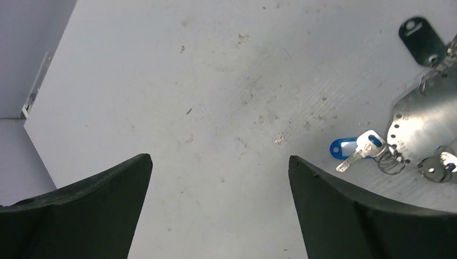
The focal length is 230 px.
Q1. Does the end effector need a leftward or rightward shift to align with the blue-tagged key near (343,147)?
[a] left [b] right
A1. [b]

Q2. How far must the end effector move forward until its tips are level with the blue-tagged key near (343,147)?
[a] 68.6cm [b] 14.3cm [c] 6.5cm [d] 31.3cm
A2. [c]

